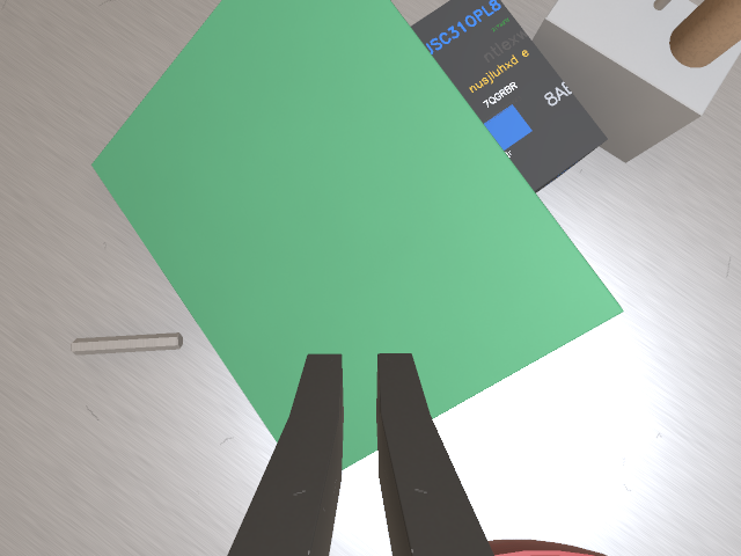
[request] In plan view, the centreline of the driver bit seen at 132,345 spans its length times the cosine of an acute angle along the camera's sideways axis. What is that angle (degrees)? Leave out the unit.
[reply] 3
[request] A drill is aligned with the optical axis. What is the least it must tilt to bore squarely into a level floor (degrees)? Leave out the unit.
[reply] 6
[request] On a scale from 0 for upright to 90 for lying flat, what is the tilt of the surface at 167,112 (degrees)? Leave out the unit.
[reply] 64
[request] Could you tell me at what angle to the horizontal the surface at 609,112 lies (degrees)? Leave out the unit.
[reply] 90
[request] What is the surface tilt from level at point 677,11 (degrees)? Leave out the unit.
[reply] 0
